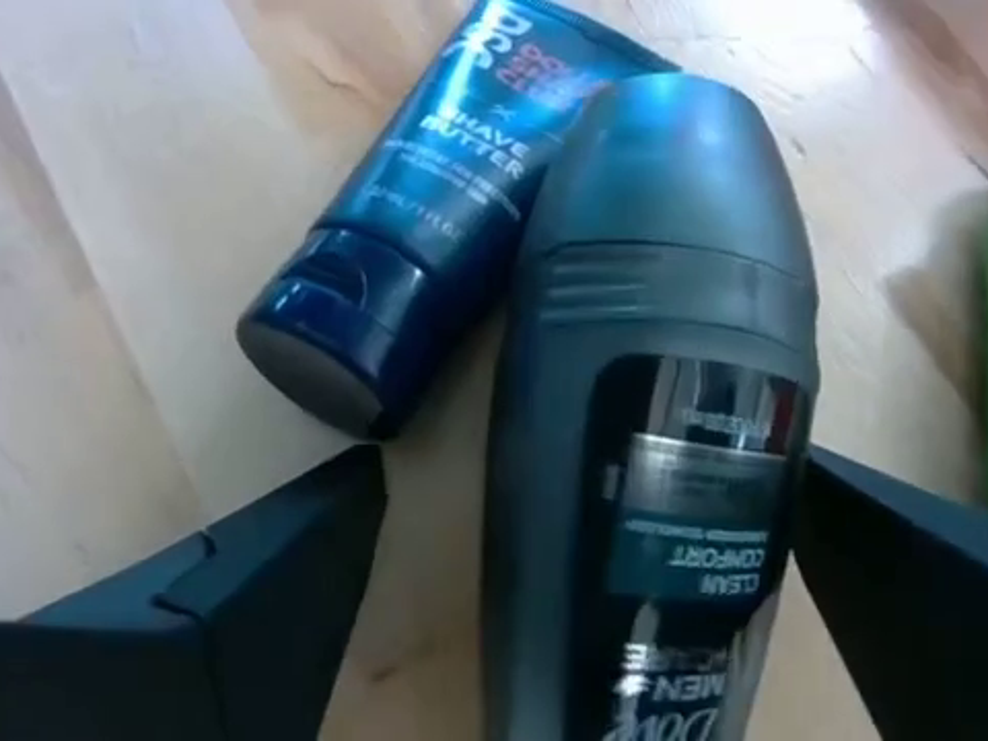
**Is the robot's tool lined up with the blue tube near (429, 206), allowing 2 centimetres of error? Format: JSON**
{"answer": false}

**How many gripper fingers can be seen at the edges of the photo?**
Two

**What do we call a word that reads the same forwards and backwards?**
A word that reads the same in both directions is called a palindrome.

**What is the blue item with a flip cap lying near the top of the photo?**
A tube of shave butter

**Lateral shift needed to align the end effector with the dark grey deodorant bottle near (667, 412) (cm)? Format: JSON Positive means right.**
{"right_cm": 0.5}

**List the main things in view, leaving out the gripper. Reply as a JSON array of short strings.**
["blue shave butter tube", "dark grey Dove Men+Care deodorant bottle", "light wooden surface"]

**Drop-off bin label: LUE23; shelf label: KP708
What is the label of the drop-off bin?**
LUE23

